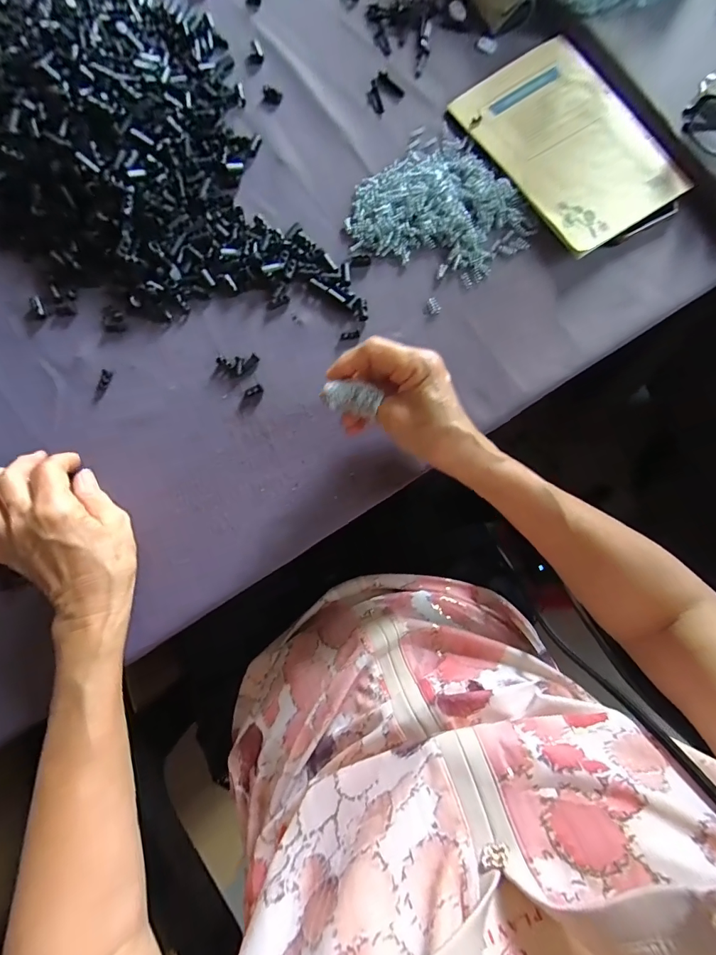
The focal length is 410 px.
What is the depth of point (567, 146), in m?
0.39
